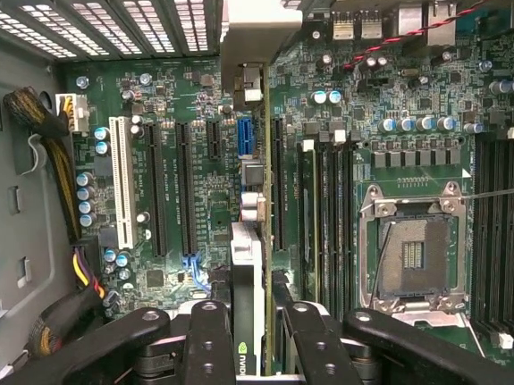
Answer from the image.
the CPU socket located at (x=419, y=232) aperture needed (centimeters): 8
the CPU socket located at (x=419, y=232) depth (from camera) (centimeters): 24
